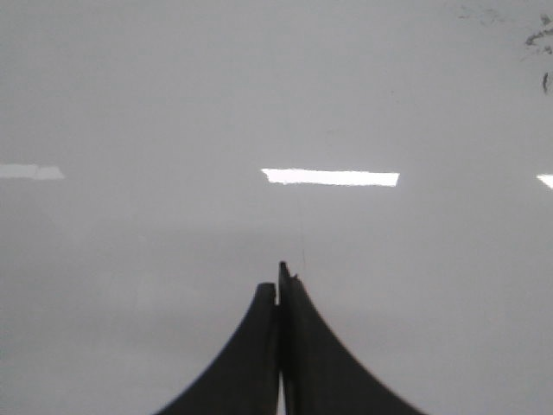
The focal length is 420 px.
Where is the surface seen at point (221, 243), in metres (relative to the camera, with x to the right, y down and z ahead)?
(-0.038, 0.033, 0.307)

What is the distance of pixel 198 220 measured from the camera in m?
0.313

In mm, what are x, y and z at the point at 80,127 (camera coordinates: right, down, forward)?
(-149, -54, 330)

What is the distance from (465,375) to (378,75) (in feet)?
0.715

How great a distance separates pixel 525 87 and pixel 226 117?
0.221 meters

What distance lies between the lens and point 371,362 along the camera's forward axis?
0.289m

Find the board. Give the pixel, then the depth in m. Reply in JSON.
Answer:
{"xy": [130, 104], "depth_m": 0.327}

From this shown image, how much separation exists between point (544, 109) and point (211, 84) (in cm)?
24.6

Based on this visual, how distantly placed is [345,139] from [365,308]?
0.396ft

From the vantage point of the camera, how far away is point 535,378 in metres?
0.284

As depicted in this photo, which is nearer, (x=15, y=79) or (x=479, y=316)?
(x=479, y=316)

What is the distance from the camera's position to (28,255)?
329 millimetres

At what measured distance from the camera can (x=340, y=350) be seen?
80 mm

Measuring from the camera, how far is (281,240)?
303 mm

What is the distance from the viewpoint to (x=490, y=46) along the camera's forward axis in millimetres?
320

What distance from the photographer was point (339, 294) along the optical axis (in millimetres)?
296

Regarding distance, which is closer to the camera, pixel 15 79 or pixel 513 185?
pixel 513 185
